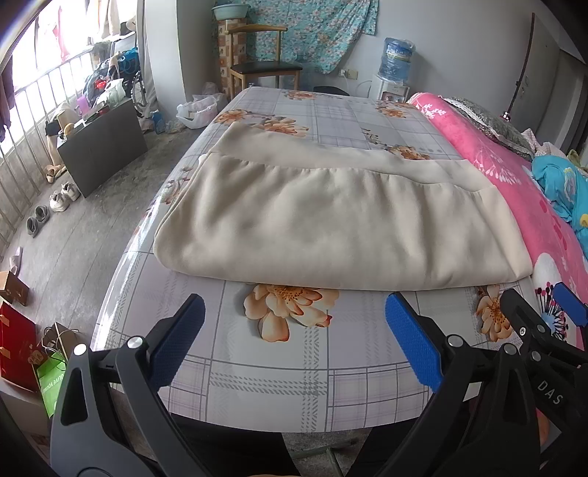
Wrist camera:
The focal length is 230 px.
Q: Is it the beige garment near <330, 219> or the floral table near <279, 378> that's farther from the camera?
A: the beige garment
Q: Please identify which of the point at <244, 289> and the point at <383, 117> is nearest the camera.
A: the point at <244, 289>
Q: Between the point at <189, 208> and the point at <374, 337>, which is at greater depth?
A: the point at <189, 208>
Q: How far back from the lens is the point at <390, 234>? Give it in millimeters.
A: 223mm
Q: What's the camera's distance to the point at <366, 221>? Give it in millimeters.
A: 233mm
